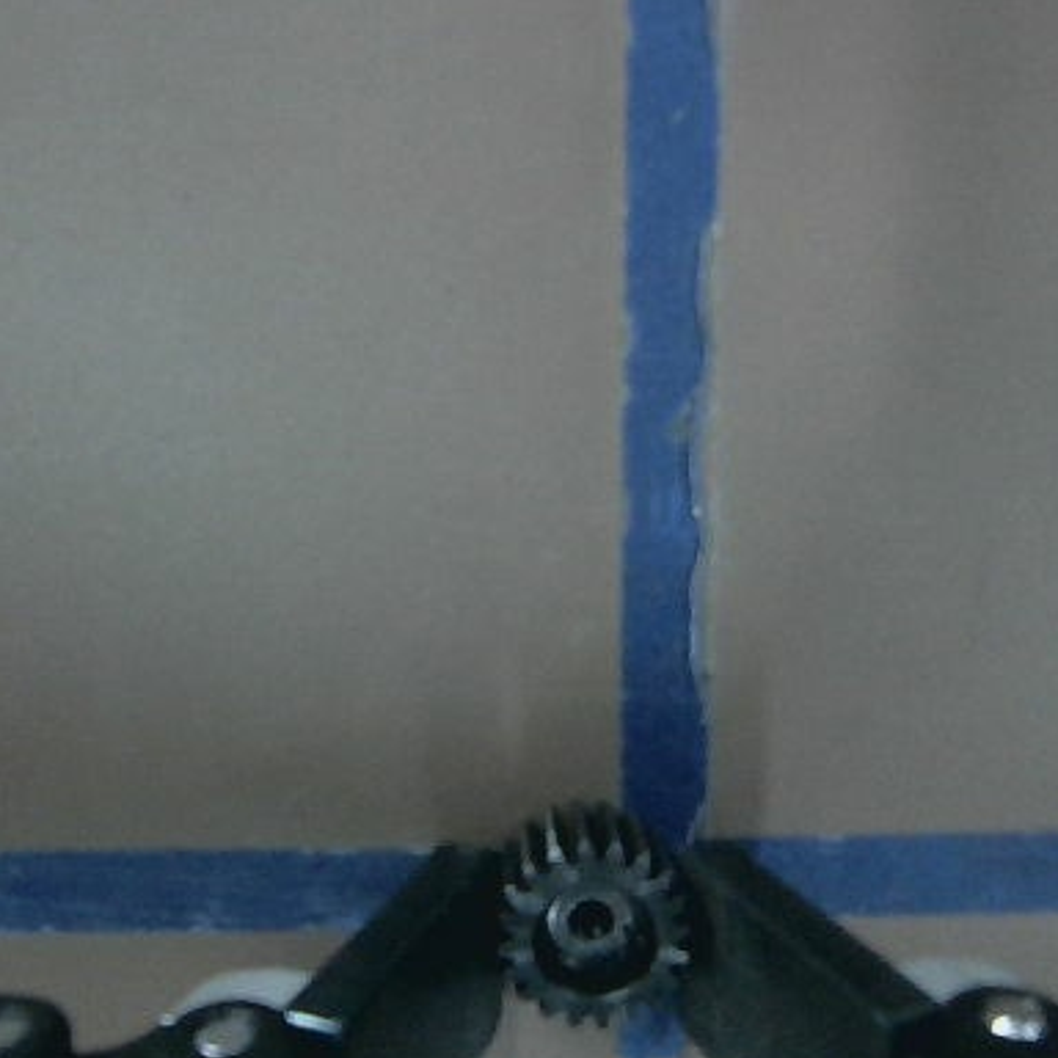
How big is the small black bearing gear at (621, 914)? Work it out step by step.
Real size ≈ 1.9 cm
Edge pixels: (505, 914), (684, 914)
Apparent size = 684 - 505 = 179 px
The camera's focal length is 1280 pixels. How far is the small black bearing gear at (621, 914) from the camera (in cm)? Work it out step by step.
Distance from the camera = focal length · real size / apparent size = 1280 · 1.9 / 179 = 13.6 cm
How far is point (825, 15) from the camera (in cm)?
13.5
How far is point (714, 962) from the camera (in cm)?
13.0
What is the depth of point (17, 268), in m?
0.139
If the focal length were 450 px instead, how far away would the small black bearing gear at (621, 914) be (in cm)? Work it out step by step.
Distance from the camera = focal length · real size / apparent size = 450 · 1.9 / 179 = 4.8 cm
